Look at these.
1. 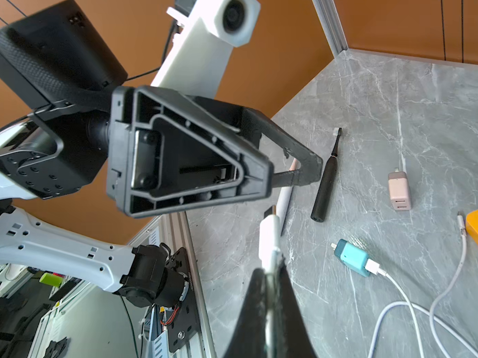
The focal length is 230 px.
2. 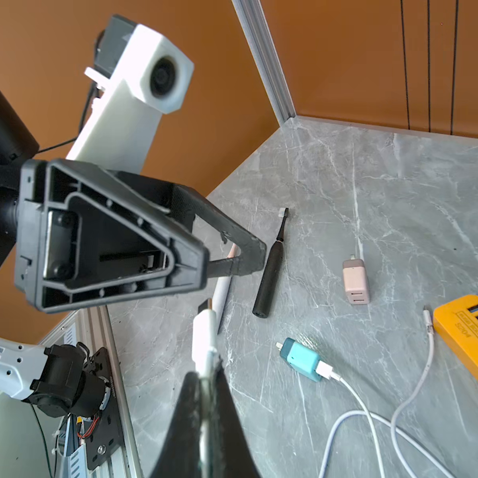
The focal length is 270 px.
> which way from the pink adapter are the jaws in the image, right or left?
left
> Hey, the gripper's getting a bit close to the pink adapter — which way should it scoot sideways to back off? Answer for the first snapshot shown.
left
